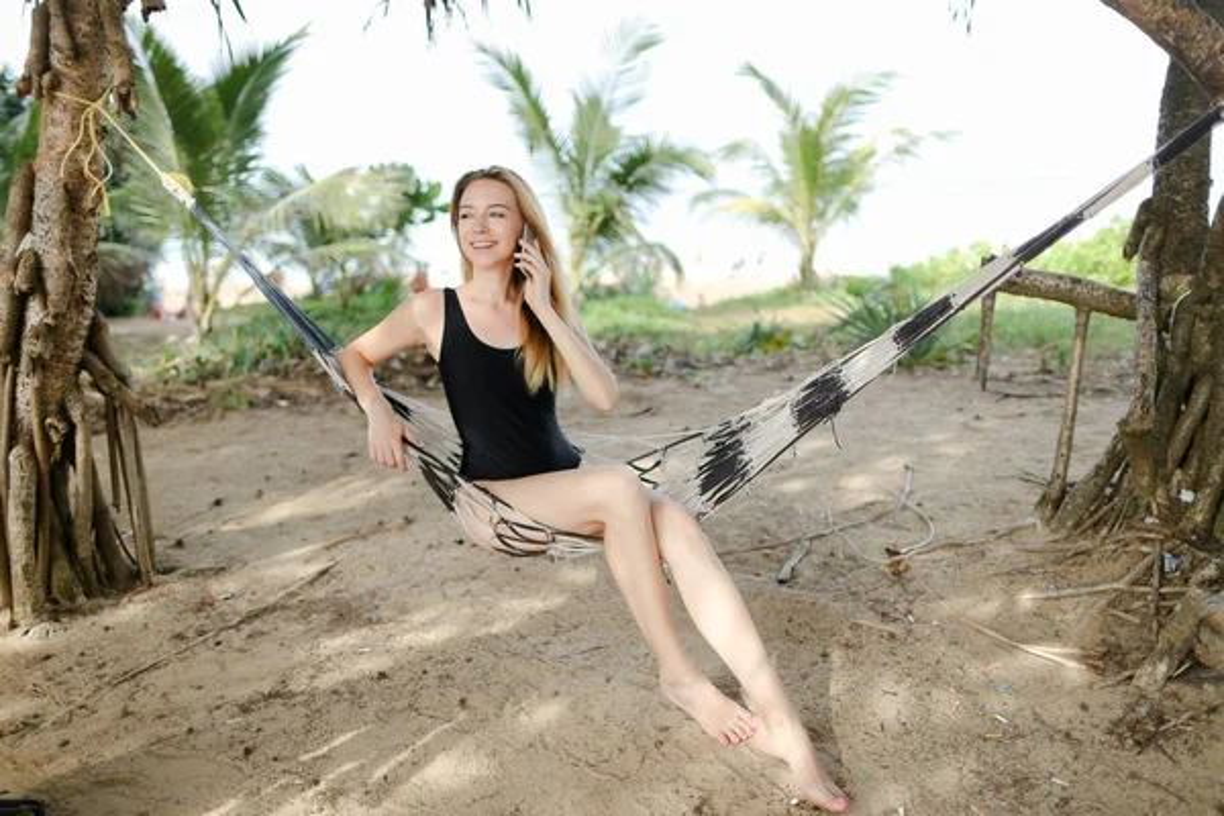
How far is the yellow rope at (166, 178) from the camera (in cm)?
207.2
